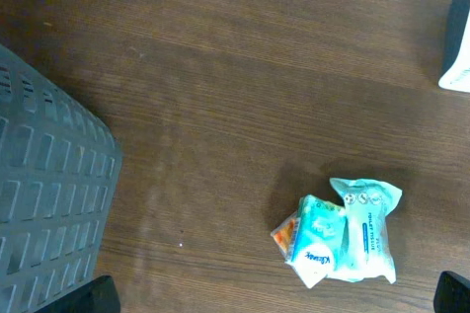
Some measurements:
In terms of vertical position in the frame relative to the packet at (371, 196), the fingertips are further down.
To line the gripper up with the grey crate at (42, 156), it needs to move 170 mm left.
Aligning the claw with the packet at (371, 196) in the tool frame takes 102 mm right and 101 mm down.
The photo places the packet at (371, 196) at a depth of 351 mm.
